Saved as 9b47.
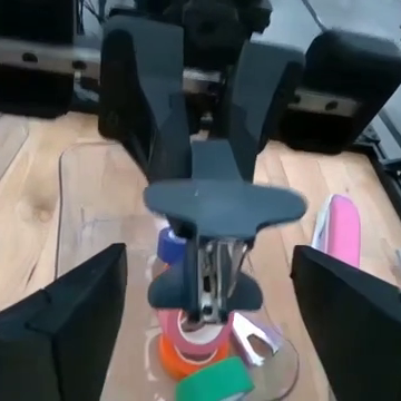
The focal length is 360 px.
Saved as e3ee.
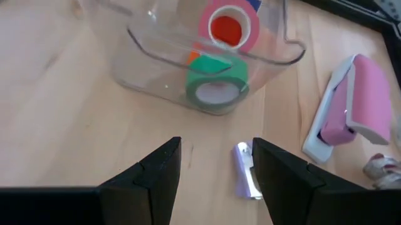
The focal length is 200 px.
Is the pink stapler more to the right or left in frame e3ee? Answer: right
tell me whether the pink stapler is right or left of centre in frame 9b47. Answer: right
